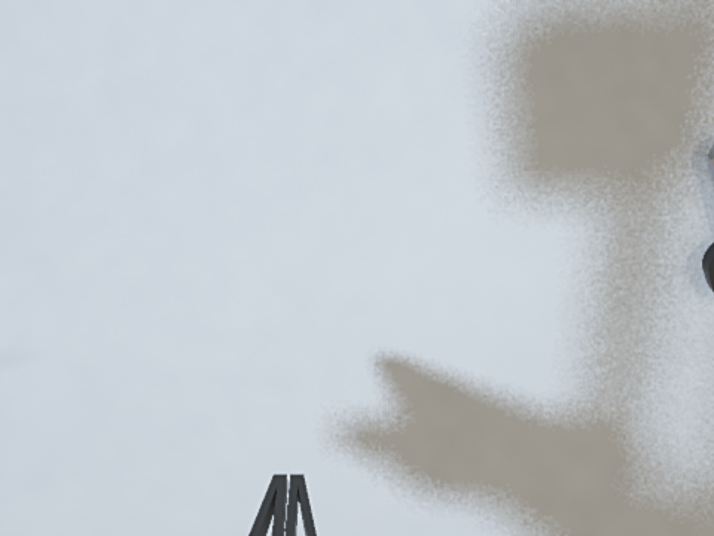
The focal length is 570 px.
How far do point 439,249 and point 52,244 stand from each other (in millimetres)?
99

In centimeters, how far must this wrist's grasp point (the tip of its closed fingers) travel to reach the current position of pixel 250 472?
10.2

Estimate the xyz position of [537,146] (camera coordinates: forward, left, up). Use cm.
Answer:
(13.2, -4.2, 2.8)

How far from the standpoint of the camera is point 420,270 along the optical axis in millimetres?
153

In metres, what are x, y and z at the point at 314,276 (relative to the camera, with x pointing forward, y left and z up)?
(0.153, 0.011, -0.002)

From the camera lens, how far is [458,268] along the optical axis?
15.3 centimetres

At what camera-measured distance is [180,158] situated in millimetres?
132

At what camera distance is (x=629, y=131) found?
5.16 inches

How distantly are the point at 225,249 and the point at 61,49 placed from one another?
0.187 feet

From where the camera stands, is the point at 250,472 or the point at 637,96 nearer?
the point at 637,96

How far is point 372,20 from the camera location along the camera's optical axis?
0.115 m

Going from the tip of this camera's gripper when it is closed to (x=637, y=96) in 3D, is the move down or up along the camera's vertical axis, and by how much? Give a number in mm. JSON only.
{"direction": "up", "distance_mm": 79}

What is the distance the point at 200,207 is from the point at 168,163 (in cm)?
1.3

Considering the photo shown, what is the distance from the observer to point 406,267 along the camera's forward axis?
152mm

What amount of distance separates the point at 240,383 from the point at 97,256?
0.058m

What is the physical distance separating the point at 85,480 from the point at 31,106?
14.0 centimetres

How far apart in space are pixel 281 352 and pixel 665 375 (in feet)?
0.390

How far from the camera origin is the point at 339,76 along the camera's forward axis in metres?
0.122

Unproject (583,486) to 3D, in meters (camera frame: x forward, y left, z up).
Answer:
(0.213, -0.084, -0.081)

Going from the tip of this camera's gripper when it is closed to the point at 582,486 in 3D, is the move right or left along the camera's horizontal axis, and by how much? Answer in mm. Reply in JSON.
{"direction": "right", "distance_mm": 97}

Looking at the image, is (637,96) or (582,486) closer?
(637,96)

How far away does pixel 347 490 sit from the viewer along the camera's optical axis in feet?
0.694

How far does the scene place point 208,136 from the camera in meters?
0.129
